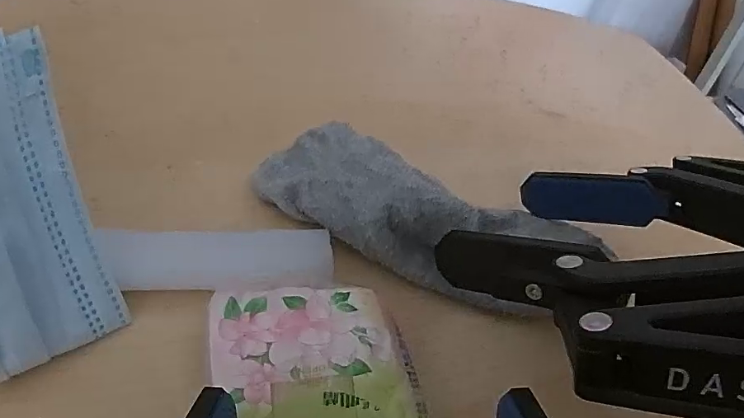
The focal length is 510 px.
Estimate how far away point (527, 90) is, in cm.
30.6
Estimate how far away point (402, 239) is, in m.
0.17
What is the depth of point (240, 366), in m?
0.13
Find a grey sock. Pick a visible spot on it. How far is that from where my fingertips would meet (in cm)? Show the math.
Where the fingertips would meet: pixel (363, 397), depth ≈ 13.1 cm
Grey sock: pixel (341, 180), depth ≈ 18.3 cm
Ahead = object depth − fingertip depth = 18.3 − 13.1 = 5.2 cm
Right of the fingertips ≈ -0.8 cm
Down from the fingertips ≈ -6.5 cm
Total distance = √(ahead² + right² + down²) = √(5.2² + (-0.8)² + (-6.5)²) = 8.4 cm
